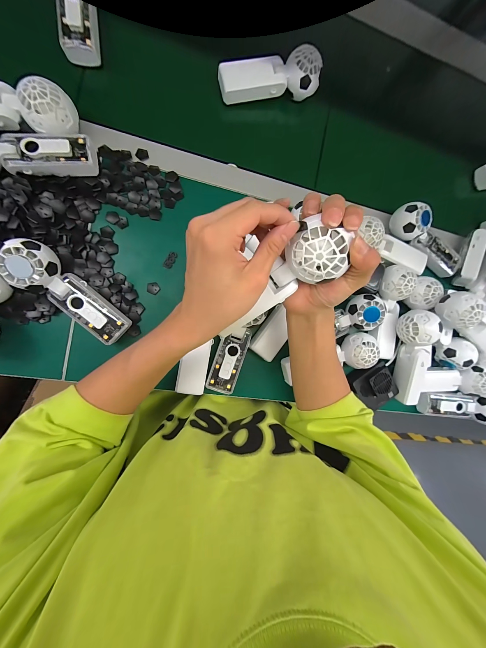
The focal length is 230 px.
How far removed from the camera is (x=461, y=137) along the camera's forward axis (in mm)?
656

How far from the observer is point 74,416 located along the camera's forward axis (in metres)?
0.243

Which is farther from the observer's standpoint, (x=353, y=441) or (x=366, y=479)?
(x=353, y=441)

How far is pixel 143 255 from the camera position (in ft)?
1.202

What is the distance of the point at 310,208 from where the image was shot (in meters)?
0.211

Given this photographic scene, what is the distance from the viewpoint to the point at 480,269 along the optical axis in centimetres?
45.5

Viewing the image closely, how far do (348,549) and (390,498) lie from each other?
0.088 metres

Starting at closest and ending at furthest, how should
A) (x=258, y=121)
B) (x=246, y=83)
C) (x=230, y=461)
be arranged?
(x=230, y=461)
(x=246, y=83)
(x=258, y=121)

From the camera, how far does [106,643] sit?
4.75 inches

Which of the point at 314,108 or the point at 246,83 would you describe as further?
the point at 314,108

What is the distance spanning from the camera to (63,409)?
0.245 metres

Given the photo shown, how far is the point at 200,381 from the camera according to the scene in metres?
0.361

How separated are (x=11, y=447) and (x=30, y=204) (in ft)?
0.986

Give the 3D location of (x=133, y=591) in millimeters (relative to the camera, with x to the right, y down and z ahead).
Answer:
(-65, 160, 137)

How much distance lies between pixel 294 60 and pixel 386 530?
62.1 cm

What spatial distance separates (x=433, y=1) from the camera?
70.3 cm

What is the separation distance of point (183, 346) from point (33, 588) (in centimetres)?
17.5

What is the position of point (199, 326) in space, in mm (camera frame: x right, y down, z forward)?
(-39, 2, 206)

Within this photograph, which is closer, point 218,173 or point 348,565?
point 348,565

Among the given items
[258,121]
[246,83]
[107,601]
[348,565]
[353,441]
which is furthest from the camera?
[258,121]

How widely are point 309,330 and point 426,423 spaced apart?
6.366 feet

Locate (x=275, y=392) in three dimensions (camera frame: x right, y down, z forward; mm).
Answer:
(58, 122, 407)

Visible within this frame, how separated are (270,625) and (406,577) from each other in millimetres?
115
